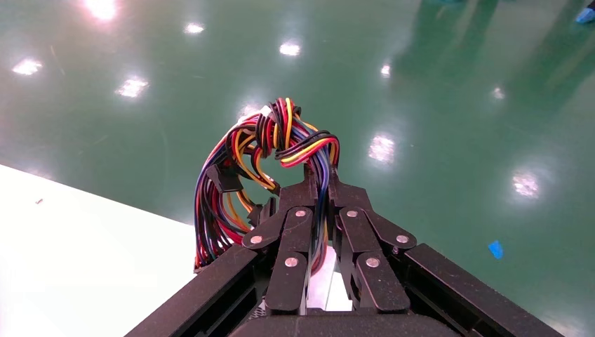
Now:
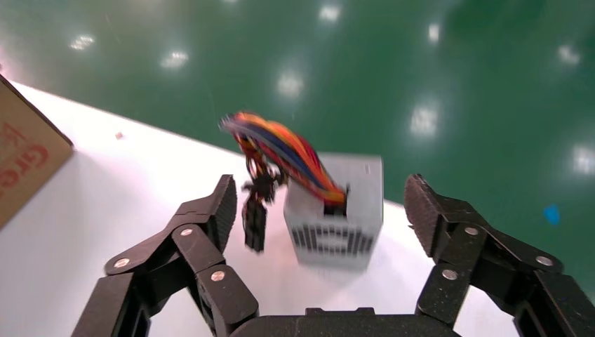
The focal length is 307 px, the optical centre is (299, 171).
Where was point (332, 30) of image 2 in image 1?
[291, 66]
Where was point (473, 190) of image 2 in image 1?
[427, 225]
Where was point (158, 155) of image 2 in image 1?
[89, 221]
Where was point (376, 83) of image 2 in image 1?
[333, 120]
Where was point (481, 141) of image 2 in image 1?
[433, 176]
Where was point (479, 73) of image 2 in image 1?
[428, 111]
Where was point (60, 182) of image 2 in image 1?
out of view
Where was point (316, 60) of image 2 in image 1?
[275, 96]
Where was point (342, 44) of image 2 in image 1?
[300, 81]
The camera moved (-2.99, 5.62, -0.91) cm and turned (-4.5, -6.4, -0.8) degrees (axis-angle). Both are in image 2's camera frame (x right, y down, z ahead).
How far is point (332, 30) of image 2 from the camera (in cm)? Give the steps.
Same point in image 1: (291, 66)
Lens distortion: small
Without the rotation = (291, 66) rotated by (4.5, 6.4, 0.8) degrees = (327, 38)
Disparity in y = 38 - 30 = 8 px, too small to triangulate
Estimated depth ~ 167.9 cm
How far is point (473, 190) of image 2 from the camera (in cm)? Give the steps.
Same point in image 1: (427, 225)
Lens distortion: small
Without the rotation = (427, 225) rotated by (4.5, 6.4, 0.8) degrees = (467, 205)
Disparity in y = 205 - 190 = 15 px
Pixels from centre = 205 - 171 = 34 px
Depth = (focal length * move down - pixels from centre * move ahead) / disparity = (307 * 5.62 - 34 * (-0.91)) / 15 = (1725.34 - (-30.94)) / 15 = 1756.28 / 15 = 117.1 cm
